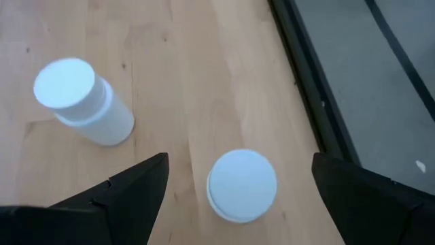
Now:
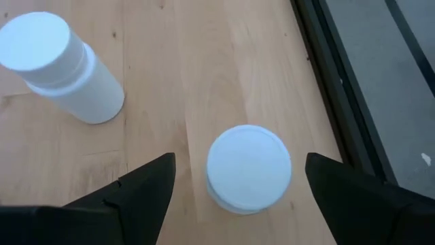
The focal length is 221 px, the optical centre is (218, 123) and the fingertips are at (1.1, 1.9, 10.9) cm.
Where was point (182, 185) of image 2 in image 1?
[187, 198]
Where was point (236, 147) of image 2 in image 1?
[233, 167]
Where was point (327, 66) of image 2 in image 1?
[310, 90]
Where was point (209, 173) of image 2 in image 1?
[210, 189]
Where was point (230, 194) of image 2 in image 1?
[228, 206]
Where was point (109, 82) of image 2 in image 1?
[122, 111]
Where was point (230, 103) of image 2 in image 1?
[228, 124]
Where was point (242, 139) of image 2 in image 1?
[238, 161]
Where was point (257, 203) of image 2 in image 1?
[251, 213]
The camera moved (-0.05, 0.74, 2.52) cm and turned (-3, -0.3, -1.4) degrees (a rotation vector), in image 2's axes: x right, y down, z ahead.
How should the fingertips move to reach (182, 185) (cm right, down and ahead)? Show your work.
In image 1: (187, 198)
Lens distortion: small
With the camera's turn undone = (187, 198) rotated by (3, 0.3, 1.4) degrees = (187, 185)
Shift in x = 187 − 182 = 5 px, too small to triangulate
Depth by eye ≈ 16.8 cm
Right of the camera = (x − centre x) × depth / focal length = (182 − 218) × 16.8 / 221 = -2.7 cm
Down from the camera = (y − centre y) × depth / focal length = (185 − 123) × 16.8 / 221 = 4.7 cm
Offset = (right, down, depth) − fingertips = (-2.7, 4.7, 16.8) − (1.1, 1.9, 10.9) = (-3.8, 2.8, 5.9) cm
Would the fingertips close on that exact spot? no
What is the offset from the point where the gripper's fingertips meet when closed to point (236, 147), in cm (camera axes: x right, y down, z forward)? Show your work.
In image 1: (233, 167)
Lens distortion: small
With the camera's turn undone = (233, 167) rotated by (3, 0.3, 1.4) degrees = (233, 155)
Shift in y = 155 − 147 = 8 px, too small to triangulate
Depth by eye ≈ 10.6 cm
Right of the camera = (x − centre x) × depth / focal length = (236 − 218) × 10.6 / 221 = 0.9 cm
Down from the camera = (y − centre y) × depth / focal length = (147 − 123) × 10.6 / 221 = 1.2 cm
Offset = (right, down, depth) − fingertips = (0.9, 1.2, 10.6) − (1.1, 1.9, 10.9) = (-0.2, -0.7, -0.3) cm
Would the fingertips close on that exact spot? yes
